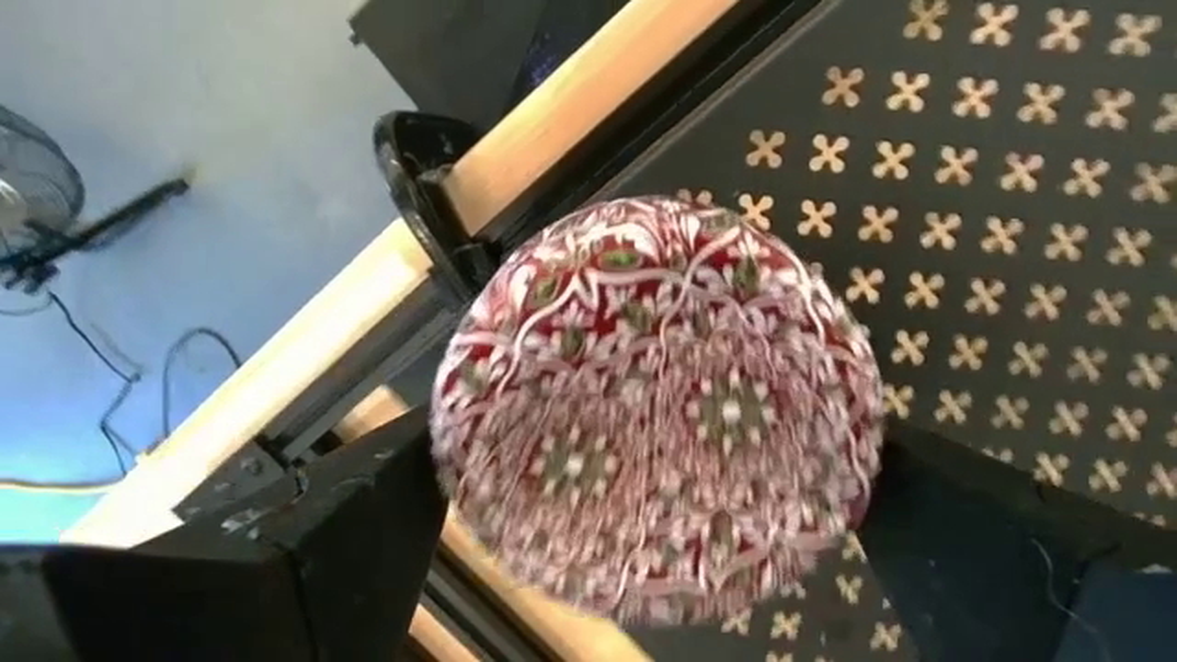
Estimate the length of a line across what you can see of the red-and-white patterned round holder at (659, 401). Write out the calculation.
Physical size ≈ 6.3 cm
Opposite edges: (512, 255), (803, 575)
Apparent size = sqrt((803 - 512)^2 + (575 - 255)^2) = 433 px
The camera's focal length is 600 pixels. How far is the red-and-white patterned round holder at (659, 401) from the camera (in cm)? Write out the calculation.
Distance = focal length * physical size / apparent size = 600 * 6.3 / 433 = 8.7 cm
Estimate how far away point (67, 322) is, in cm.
122.4
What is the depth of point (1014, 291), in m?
0.219
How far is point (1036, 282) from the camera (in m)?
0.218
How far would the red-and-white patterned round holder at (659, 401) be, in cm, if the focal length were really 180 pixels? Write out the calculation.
Distance = focal length * physical size / apparent size = 180 * 6.3 / 433 = 2.6 cm
